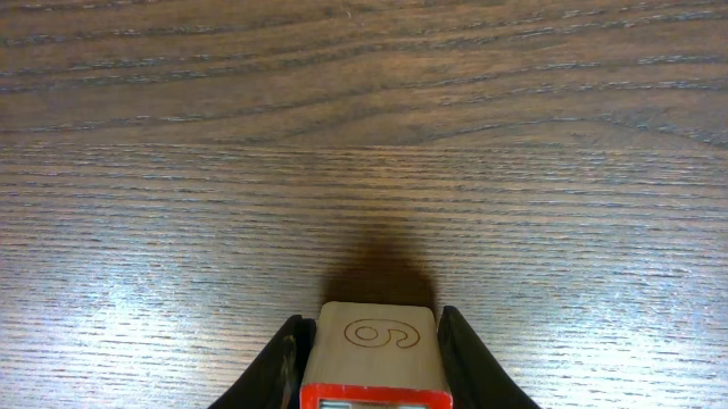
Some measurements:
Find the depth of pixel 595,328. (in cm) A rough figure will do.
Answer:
10 centimetres.
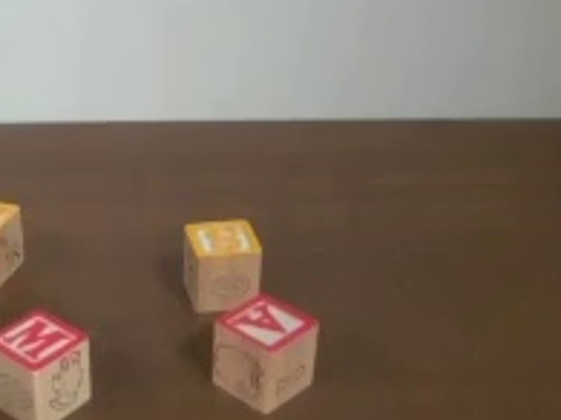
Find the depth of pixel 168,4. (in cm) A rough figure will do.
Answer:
59 centimetres.
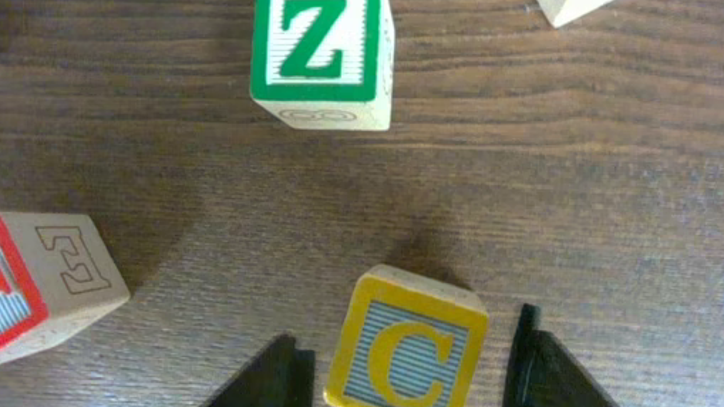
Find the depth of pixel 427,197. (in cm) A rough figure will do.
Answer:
13 centimetres.
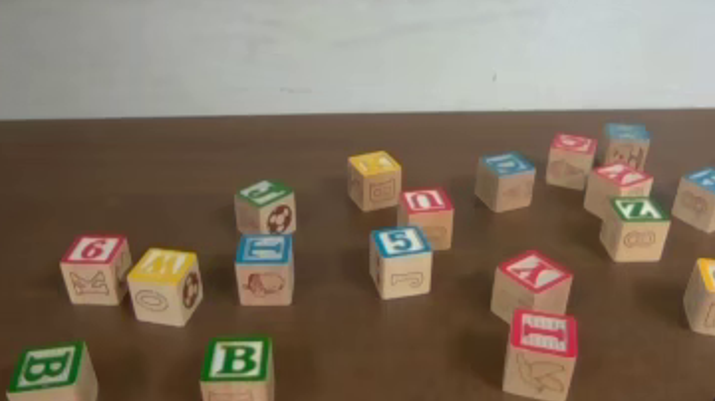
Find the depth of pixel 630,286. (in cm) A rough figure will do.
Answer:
39 centimetres.
